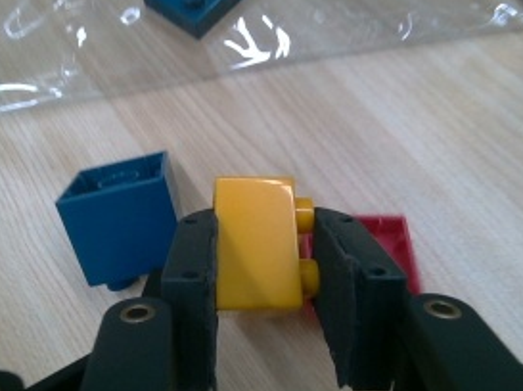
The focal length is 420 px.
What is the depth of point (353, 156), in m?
0.149
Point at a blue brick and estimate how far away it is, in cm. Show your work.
Location: (117, 207)
Edge pixels: (69, 237), (175, 212)
Size in the image = √((175 - 69)² + (237 - 212)²) = 109 px
Real size ≈ 3.1 cm
Distance from the camera = focal length · real size / size in the image = 420 · 3.1 / 109 = 11.9 cm
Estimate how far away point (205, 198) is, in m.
0.147
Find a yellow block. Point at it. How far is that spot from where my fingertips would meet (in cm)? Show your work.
Where the fingertips would meet: pixel (264, 237), depth ≈ 11.2 cm
Yellow block: pixel (267, 207), depth ≈ 9.6 cm
Ahead = object depth - fingertip depth = 9.6 - 11.2 = -1.6 cm
Right of the fingertips ≈ -0.1 cm
Down from the fingertips ≈ -0.8 cm
Total distance = √(ahead² + right² + down²) = √((-1.6)² + (-0.1)² + (-0.8)²) = 1.8 cm
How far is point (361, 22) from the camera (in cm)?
16.7
